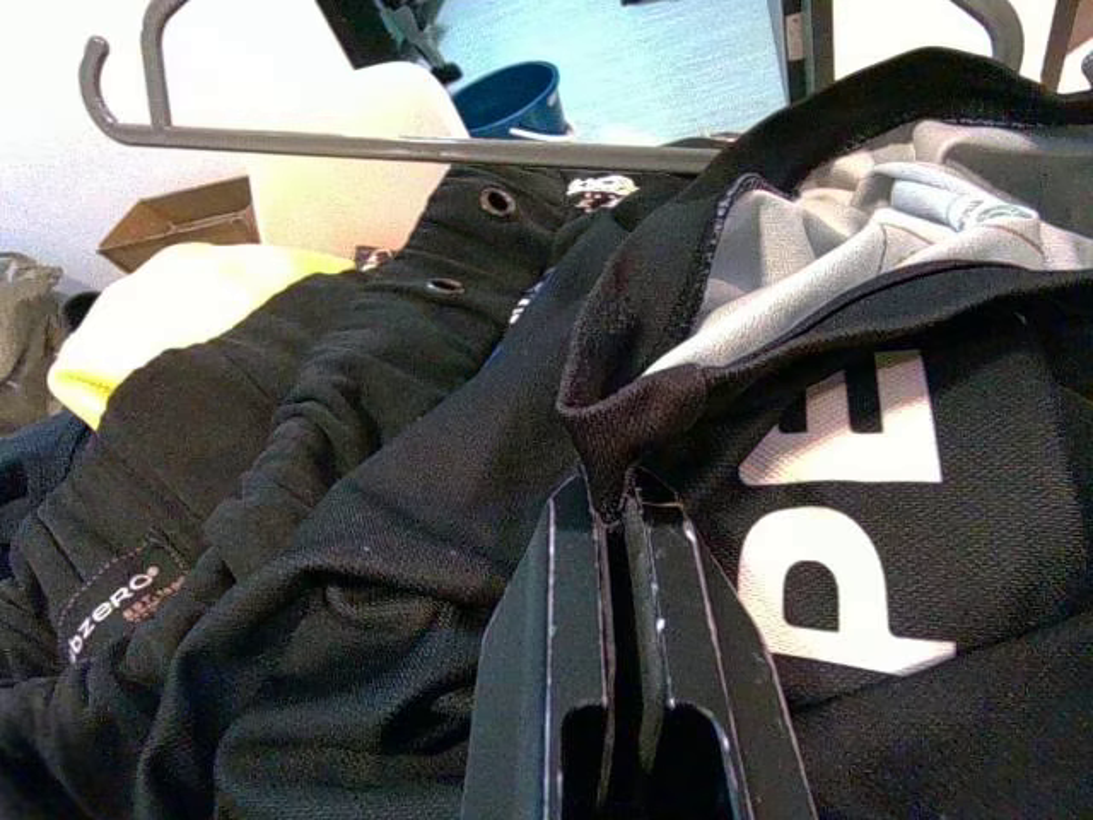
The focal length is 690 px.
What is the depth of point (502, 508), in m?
0.128
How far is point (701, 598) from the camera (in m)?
0.072
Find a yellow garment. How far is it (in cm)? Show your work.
Position in the image: (192, 291)
Opposite edges: (50, 389), (274, 248)
Span in pixels = sqrt((274 - 50)^2 + (389 - 248)^2) = 265 px
Physical span: about 9.2 cm
Distance = focal length * physical span / span in pixels = 690 * 9.2 / 265 = 24.0 cm
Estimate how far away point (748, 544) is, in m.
0.113
